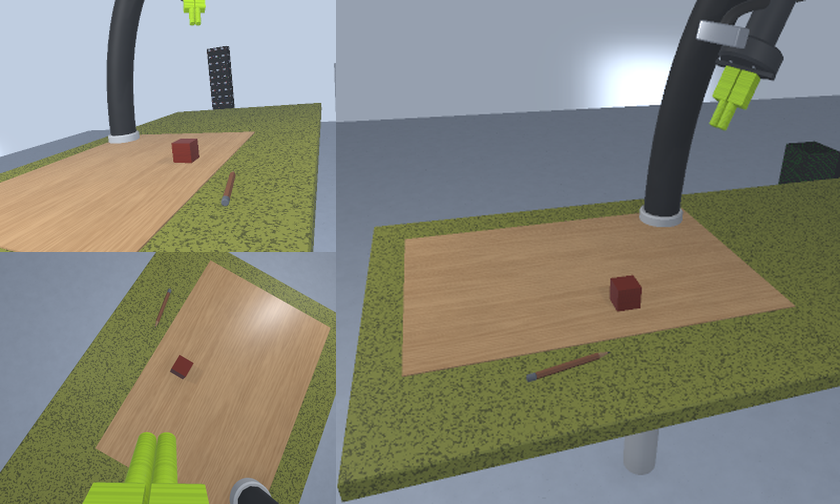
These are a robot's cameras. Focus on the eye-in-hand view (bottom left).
| range to the spot at [77, 447] | 34.0 cm. |
| the cube seen at [181, 367] depth estimate | 34.8 cm. |
| depth at the pencil seen at [163, 307] | 40.1 cm. |
| distance from camera to the spot at [45, 309] | 114.1 cm. |
| farthest of the spot at [330, 423] and the spot at [320, 371] | The spot at [330, 423]. |
